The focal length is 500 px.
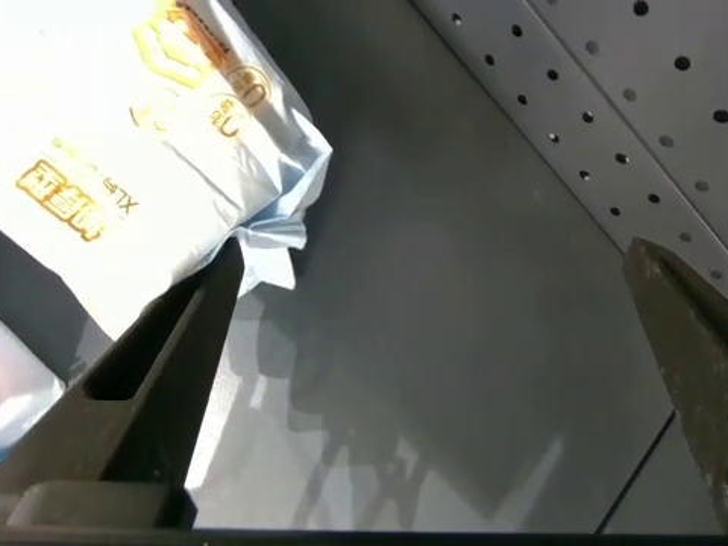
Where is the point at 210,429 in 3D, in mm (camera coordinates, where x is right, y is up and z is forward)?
(-59, -61, 197)

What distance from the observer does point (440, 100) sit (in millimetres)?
246

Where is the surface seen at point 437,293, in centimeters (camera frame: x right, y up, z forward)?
(3.4, -1.0, 23.4)

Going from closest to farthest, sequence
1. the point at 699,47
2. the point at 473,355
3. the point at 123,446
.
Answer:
the point at 123,446 → the point at 699,47 → the point at 473,355

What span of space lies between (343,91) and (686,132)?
14.7cm

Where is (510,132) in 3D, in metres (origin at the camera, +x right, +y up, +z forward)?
(0.076, 0.073, 0.256)

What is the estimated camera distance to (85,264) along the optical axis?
0.361 feet

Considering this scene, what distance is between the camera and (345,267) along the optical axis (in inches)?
8.70

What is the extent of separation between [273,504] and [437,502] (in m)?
0.073

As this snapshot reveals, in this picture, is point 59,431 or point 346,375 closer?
point 59,431

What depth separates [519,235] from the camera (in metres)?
0.252

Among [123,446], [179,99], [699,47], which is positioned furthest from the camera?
[699,47]

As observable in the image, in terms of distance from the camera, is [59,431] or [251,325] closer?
[59,431]

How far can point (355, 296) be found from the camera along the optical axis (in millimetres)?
221

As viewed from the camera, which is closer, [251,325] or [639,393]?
[251,325]

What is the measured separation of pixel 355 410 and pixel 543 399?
99mm

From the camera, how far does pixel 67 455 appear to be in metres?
0.072

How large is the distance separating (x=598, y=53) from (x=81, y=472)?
22.4 cm

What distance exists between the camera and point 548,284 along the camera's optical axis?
25.4cm

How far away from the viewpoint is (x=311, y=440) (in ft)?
0.683

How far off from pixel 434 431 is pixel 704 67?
18.3 cm

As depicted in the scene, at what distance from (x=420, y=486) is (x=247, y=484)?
0.245 feet

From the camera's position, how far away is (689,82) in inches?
7.35
